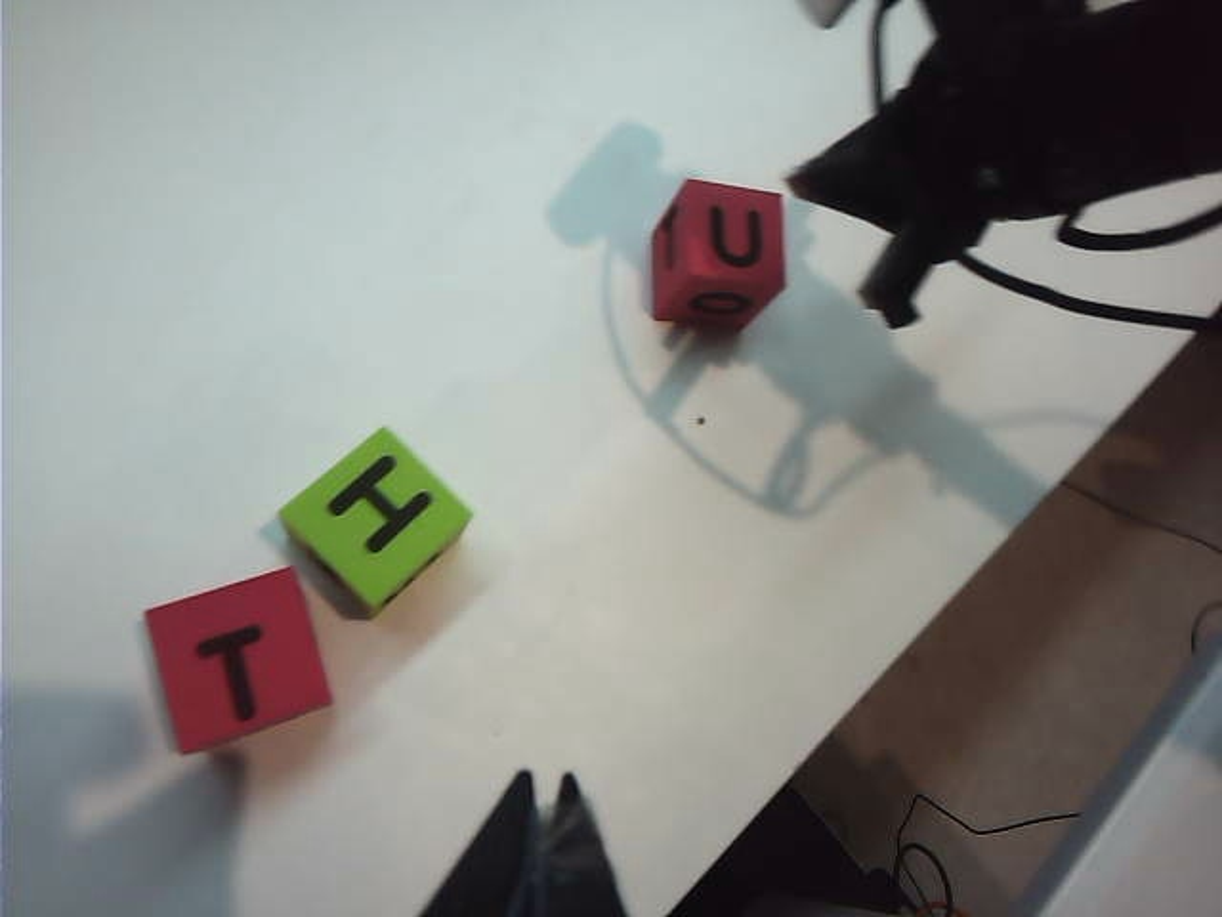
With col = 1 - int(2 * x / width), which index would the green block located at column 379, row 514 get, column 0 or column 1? column 1
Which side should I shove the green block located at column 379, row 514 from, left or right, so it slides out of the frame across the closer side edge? right
